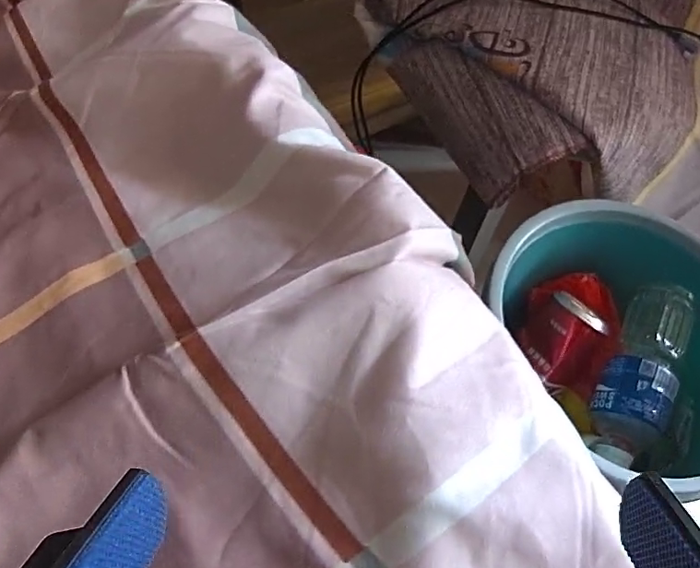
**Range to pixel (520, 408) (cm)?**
Pixel (520, 408) sits about 23.6 cm away.

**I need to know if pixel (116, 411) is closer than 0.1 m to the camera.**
no

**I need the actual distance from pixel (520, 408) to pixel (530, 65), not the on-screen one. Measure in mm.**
approx 332 mm

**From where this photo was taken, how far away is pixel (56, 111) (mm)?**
Roughly 342 mm.

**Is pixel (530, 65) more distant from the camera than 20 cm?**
yes

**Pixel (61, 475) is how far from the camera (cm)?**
Estimated at 21.2 cm.

